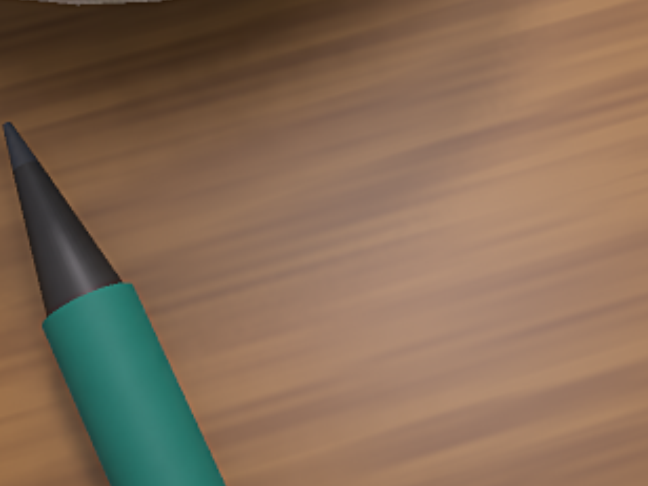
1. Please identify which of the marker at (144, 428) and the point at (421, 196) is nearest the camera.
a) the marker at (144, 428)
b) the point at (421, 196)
a
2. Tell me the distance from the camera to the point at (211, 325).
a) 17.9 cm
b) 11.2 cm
a
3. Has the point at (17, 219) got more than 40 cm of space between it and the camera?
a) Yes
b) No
b
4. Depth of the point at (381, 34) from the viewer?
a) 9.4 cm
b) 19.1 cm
b
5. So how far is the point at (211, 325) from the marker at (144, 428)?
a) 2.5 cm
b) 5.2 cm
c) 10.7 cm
a
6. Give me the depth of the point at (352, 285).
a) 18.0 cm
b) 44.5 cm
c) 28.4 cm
a
